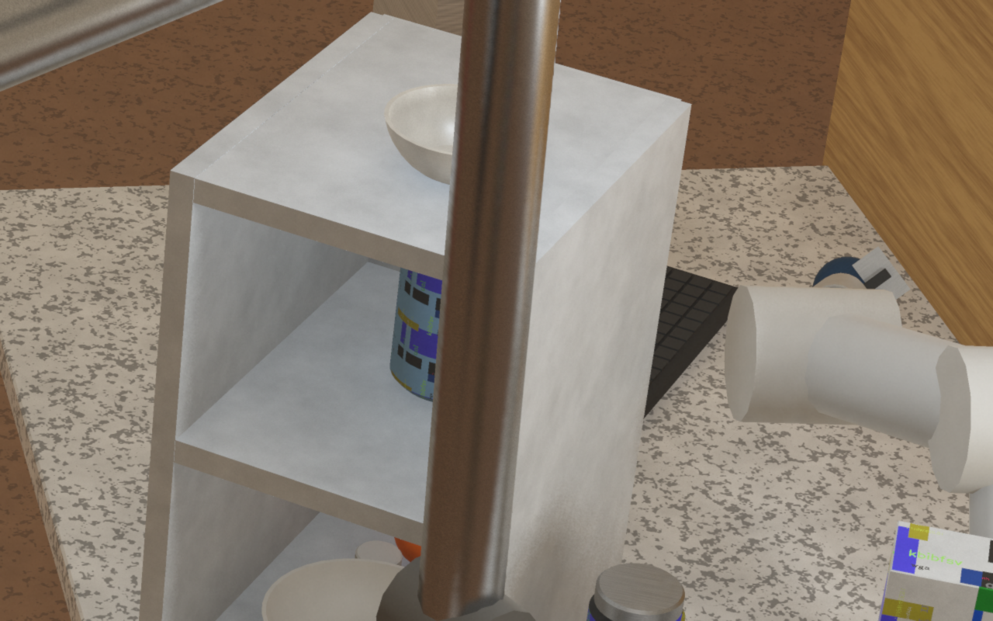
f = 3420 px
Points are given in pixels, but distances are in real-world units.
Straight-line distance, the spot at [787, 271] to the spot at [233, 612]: seventy-eight centimetres.
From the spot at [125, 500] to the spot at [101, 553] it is eight centimetres.
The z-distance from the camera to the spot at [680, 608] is two hundred thirty-one centimetres.
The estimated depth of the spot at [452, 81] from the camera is two hundred thirty-five centimetres.
